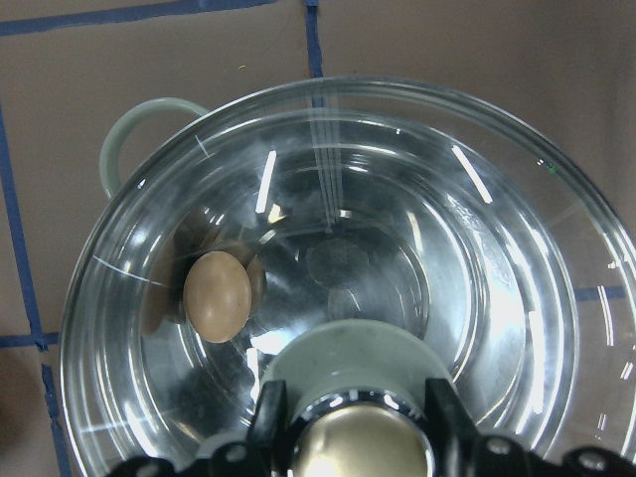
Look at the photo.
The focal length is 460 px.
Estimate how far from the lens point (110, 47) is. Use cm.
33.4 centimetres from the camera.
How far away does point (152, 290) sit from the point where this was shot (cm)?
22.7 centimetres from the camera.
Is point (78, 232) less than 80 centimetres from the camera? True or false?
true
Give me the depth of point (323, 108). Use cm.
Looks like 20.3 centimetres.
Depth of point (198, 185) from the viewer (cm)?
It's roughly 21.2 centimetres from the lens.
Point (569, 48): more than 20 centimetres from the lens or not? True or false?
true
